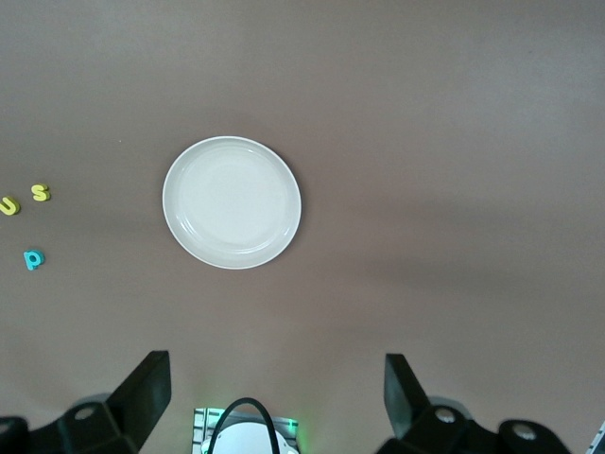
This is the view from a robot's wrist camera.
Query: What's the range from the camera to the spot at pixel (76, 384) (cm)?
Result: 67.0cm.
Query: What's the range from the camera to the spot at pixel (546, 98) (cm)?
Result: 49.8cm.
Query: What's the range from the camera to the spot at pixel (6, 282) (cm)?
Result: 59.9cm.
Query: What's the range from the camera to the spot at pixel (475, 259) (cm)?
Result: 57.9cm.
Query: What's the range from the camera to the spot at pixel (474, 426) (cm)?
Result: 10.5cm.
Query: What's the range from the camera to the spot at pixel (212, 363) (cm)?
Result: 65.1cm.
